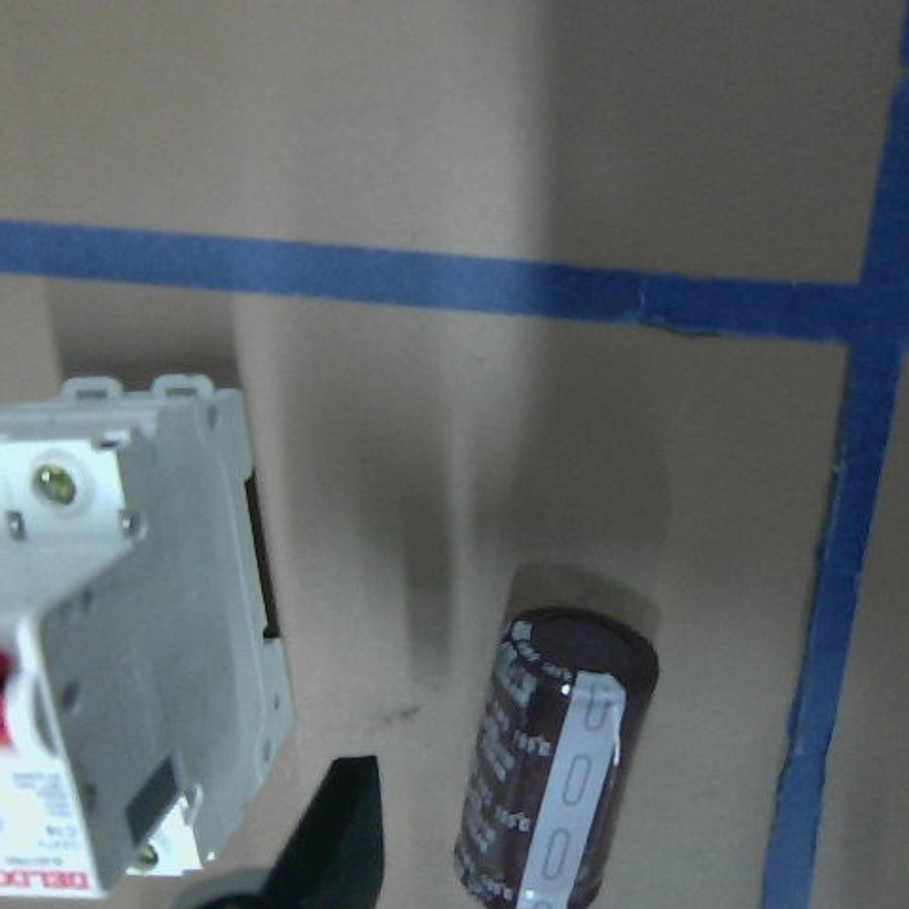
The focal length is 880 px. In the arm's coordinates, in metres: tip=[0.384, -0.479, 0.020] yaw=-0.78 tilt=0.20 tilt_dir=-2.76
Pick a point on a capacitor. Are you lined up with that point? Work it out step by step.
Capacitor: pixel (552, 758)
Spot straight below the gripper: (641, 772)
Offset right in the image ≈ -0.016 m
Offset up in the image ≈ 0.006 m
Image right, in the arm's axes = (cos(yaw), sin(yaw)) = (cos(-0.78), sin(-0.78)) = (0.711, -0.703)
Image up, in the arm's axes = (-sin(yaw), cos(yaw)) = (0.703, 0.711)
Move = offset right * image right + offset up * image up = -0.016 * (0.711, -0.703) + 0.006 * (0.703, 0.711) = (-0.007, 0.016) m
Target = tip + move = (0.384, -0.479) + (-0.007, 0.016) = (0.377, -0.463) m
Distance to move = sqrt((-0.007)^2 + 0.016^2) = 0.017 m
Lined up (within 0.02 m)? 0.017 < 0.02, so yes
